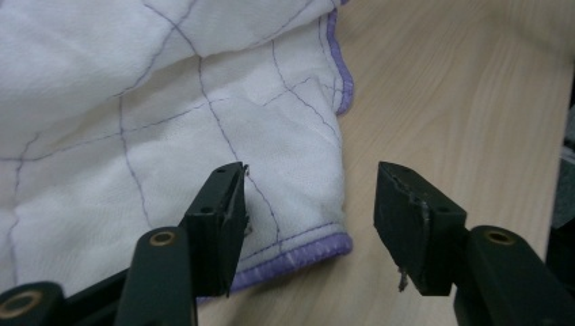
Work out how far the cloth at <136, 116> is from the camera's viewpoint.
14.0cm, roughly.
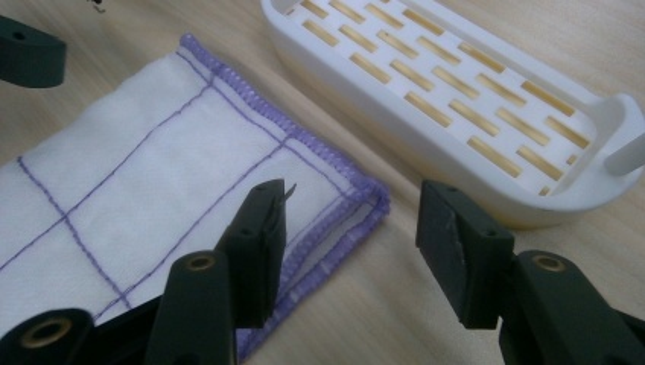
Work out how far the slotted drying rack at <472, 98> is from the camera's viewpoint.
13.5cm, roughly.
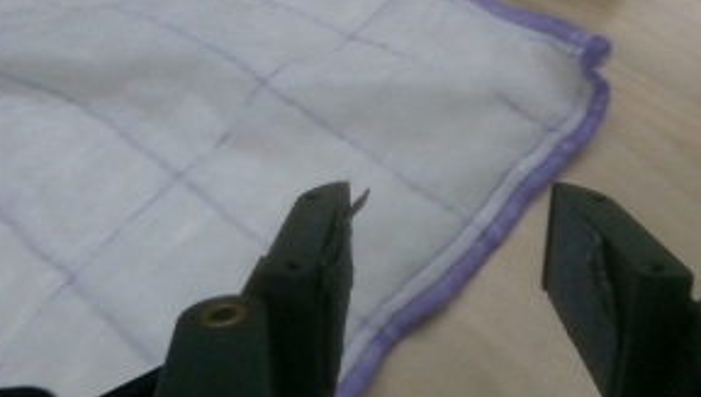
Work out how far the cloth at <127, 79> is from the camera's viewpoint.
20.7cm, roughly.
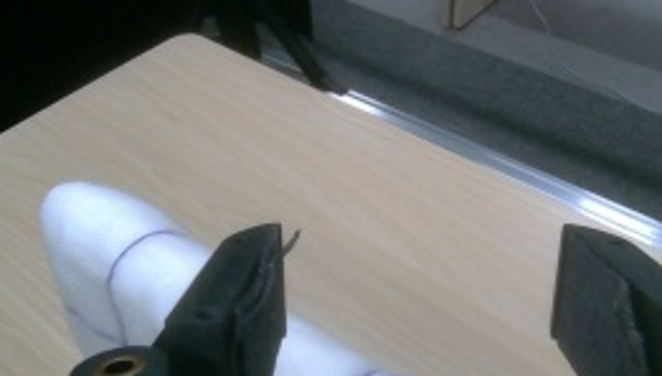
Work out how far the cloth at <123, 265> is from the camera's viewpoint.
16.4cm, roughly.
